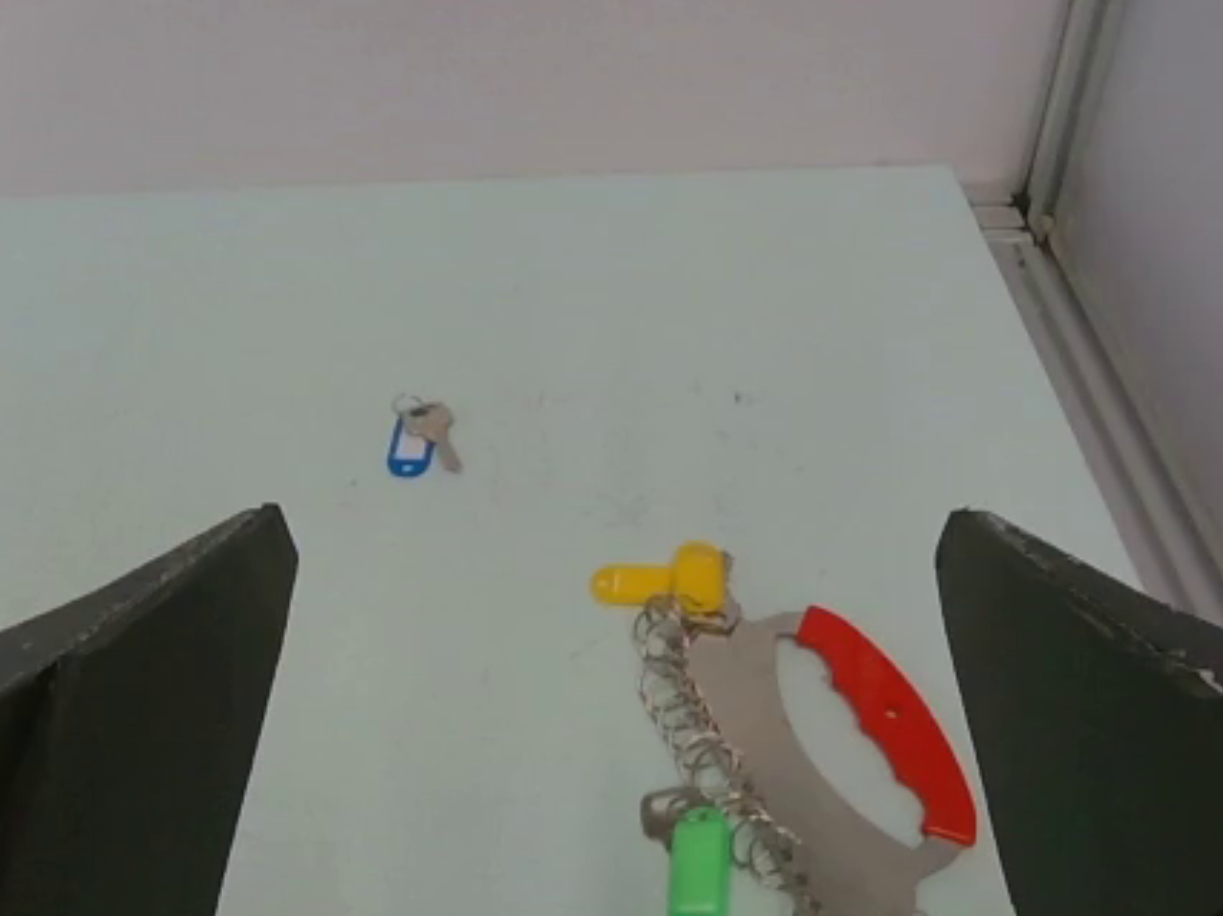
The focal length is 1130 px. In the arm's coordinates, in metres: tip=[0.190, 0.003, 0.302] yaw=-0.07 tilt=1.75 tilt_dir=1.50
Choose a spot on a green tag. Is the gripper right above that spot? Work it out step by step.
Green tag: pixel (701, 839)
Spot straight below the gripper: below the picture
Error right in the picture: about 0.018 m
Error up in the picture: about 0.106 m
Picture right, in the arm's axes = (cos(yaw), sin(yaw)) = (cos(-0.07), sin(-0.07)) = (0.998, -0.070)
Picture up, in the arm's axes = (-sin(yaw), cos(yaw)) = (0.070, 0.998)
Move = error right * picture right + error up * picture up = 0.018 * (0.998, -0.070) + 0.106 * (0.070, 0.998) = (0.025, 0.105) m
Goal = tip + move = (0.190, 0.003) + (0.025, 0.105) = (0.215, 0.108) m
Distance to move = sqrt(0.025^2 + 0.105^2) = 0.108 m
Lined up (within 0.02 m)? 0.108 >= 0.02, so no
